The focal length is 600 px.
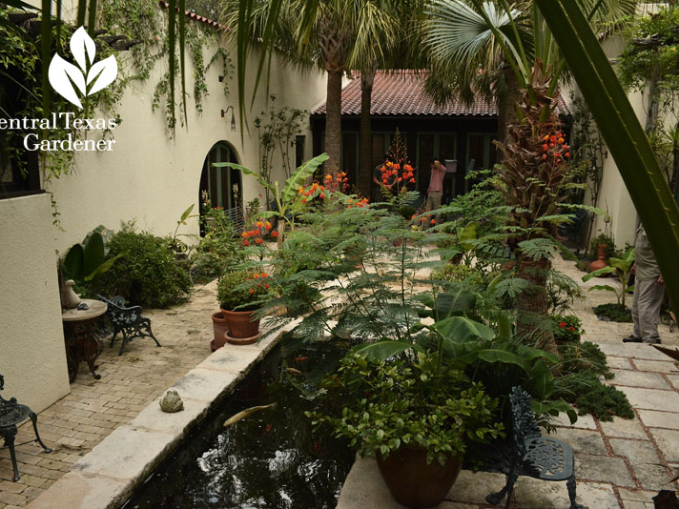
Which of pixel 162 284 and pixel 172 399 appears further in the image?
pixel 162 284

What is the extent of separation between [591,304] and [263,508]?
284 inches

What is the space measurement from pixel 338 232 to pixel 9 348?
10.8 ft

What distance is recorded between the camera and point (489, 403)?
4.38 metres

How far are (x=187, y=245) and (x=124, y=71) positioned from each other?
12.0 feet

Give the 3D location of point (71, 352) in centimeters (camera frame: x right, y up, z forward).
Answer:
(-311, -113, 696)

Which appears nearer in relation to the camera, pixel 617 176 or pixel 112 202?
pixel 112 202

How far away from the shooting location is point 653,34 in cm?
764

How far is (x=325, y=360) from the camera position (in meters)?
5.15

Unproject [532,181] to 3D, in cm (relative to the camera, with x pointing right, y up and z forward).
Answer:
(192, 73, 597)

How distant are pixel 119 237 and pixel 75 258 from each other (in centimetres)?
122

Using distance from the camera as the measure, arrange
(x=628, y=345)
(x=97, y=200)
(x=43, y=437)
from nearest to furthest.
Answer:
(x=43, y=437), (x=628, y=345), (x=97, y=200)

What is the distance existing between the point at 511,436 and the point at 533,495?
1.50 ft

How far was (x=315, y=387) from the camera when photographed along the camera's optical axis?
17.6ft

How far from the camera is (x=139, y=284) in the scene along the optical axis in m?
9.65

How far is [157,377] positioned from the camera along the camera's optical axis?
279 inches

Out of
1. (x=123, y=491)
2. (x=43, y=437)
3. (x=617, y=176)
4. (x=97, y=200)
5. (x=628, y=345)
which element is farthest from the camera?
(x=617, y=176)

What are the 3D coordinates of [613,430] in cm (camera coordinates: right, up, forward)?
(252, -162, 552)

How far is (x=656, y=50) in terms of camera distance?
26.4ft

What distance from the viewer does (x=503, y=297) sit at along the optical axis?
247 inches

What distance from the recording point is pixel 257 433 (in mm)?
5922

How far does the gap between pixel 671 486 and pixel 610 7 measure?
260 inches
